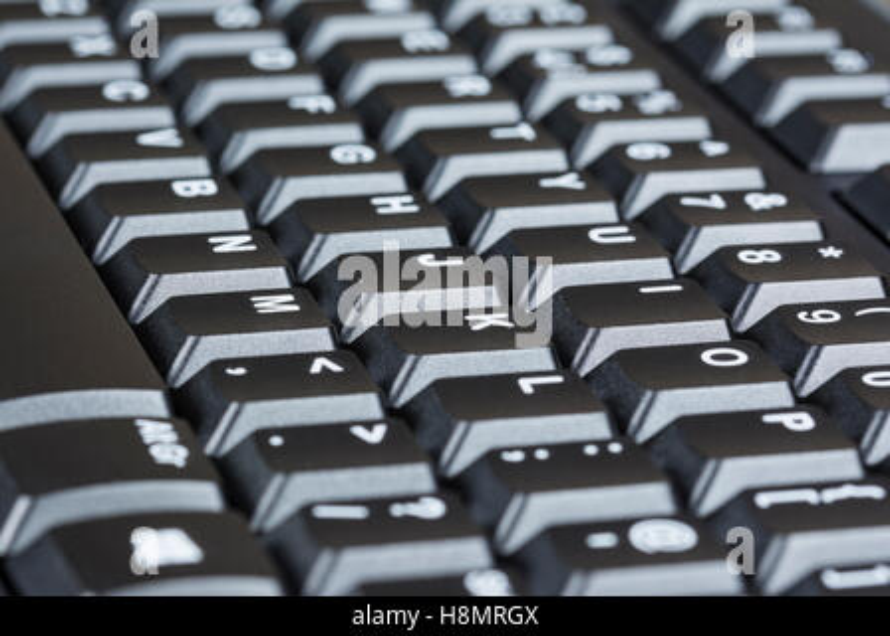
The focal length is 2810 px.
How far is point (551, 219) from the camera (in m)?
0.242
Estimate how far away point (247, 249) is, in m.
0.232
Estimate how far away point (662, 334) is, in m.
0.226
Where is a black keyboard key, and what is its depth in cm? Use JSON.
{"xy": [148, 559], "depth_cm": 19.5}
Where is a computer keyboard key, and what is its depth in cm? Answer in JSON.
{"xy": [378, 543], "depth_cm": 19.9}
